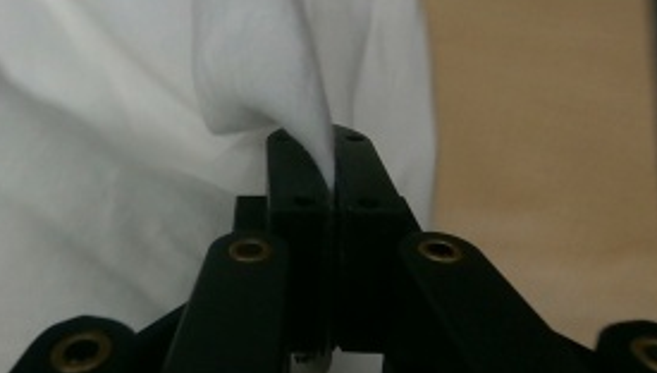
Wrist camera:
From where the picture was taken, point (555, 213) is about 19.2 cm away.
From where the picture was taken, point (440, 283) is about 7.0 cm away.
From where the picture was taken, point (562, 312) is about 17.7 cm away.
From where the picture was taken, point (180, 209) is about 17.2 cm away.
